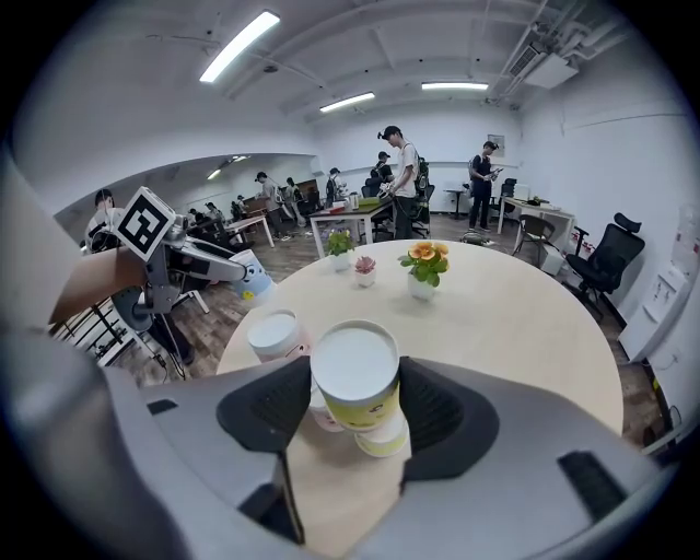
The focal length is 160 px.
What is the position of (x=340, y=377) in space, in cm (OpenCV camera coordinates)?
(-0.8, 5.7, 8.5)

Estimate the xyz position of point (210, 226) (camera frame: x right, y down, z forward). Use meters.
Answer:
(-2.700, -0.957, 2.447)

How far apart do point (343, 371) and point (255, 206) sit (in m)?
5.533

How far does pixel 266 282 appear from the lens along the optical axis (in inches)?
10.02

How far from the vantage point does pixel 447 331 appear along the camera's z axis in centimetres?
30.0

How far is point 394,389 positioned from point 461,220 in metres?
4.530

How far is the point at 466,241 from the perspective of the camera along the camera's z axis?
207.3cm

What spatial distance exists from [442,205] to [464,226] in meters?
1.168

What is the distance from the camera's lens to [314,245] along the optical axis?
10.690ft

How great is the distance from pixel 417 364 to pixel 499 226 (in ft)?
12.903

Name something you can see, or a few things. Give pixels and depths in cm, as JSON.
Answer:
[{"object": "yellow-banded cup", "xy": [356, 377], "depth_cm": 8.5}]

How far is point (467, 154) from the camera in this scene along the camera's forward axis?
303.1cm

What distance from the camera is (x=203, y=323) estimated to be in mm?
1565

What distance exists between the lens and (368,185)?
285.4 cm

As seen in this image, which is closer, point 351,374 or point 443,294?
point 351,374

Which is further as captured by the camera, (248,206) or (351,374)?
(248,206)

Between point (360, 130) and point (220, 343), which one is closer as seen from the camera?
point (220, 343)

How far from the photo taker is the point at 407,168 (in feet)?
5.373
